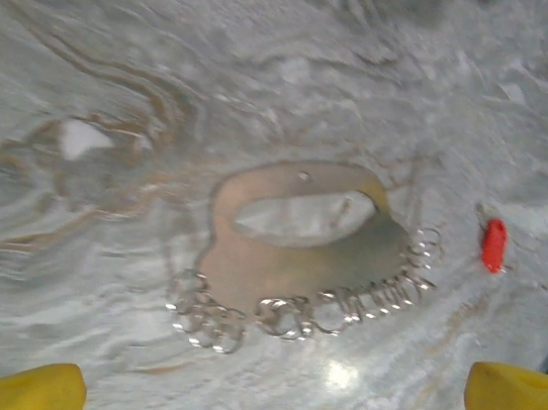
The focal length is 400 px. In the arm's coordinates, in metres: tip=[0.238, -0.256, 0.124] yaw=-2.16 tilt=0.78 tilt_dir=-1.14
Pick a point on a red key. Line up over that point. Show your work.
Red key: pixel (495, 239)
Going straight down, the gripper lands at: (167, 352)
Offset right in the image ≈ 0.249 m
Offset up in the image ≈ 0.075 m
Image right, in the arm's axes = (cos(yaw), sin(yaw)) = (cos(-2.16), sin(-2.16)) = (-0.556, -0.831)
Image up, in the arm's axes = (-sin(yaw), cos(yaw)) = (0.831, -0.556)
Move = offset right × image right + offset up × image up = 0.249 × (-0.556, -0.831) + 0.075 × (0.831, -0.556) = (-0.076, -0.249) m
Goal = tip + move = (0.238, -0.256) + (-0.076, -0.249) = (0.162, -0.505) m
Distance to move = √((-0.076)² + (-0.249)²) = 0.260 m
Lined up already (within 0.02 m)? 0.260 ≥ 0.02, so no
